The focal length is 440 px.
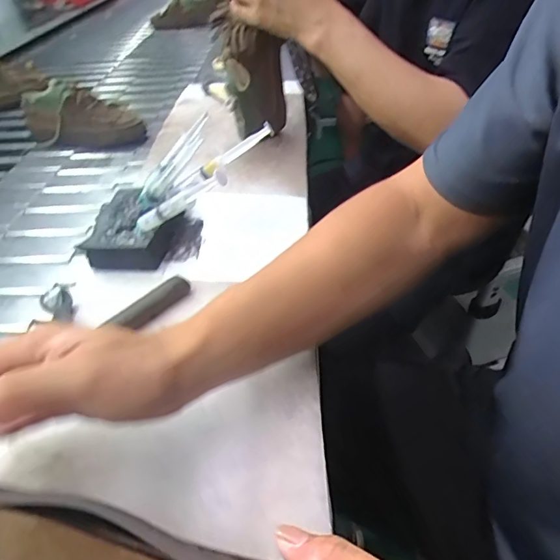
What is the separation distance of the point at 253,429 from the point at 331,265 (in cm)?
13.9

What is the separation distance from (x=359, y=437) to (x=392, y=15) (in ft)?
2.140

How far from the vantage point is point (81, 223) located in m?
0.676

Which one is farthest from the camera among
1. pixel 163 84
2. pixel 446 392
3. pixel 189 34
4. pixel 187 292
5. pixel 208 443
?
pixel 189 34

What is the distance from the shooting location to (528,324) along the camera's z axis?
0.821ft

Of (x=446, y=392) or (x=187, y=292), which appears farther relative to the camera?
(x=446, y=392)

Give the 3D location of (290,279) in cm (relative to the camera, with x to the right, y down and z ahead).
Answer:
(0.8, -0.1, 32.1)

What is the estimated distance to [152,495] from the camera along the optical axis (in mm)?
298

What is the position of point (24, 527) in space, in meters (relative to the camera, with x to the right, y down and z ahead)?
(-0.118, 0.114, 0.202)

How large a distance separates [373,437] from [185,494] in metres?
0.257

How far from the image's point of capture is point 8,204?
736 millimetres

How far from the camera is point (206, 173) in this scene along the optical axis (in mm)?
499

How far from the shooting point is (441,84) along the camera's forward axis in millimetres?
542

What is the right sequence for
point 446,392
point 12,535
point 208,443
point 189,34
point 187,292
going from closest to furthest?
1. point 12,535
2. point 208,443
3. point 187,292
4. point 446,392
5. point 189,34

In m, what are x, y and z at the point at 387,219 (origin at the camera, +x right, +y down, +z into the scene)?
(0.086, -0.048, 0.352)

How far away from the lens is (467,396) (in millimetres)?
491

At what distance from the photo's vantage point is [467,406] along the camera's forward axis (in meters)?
0.487

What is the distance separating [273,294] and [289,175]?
1.212ft

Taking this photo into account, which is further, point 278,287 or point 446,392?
point 446,392

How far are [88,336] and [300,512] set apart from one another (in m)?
0.176

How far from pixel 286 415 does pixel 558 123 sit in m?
0.267

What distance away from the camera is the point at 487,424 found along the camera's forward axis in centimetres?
47.3
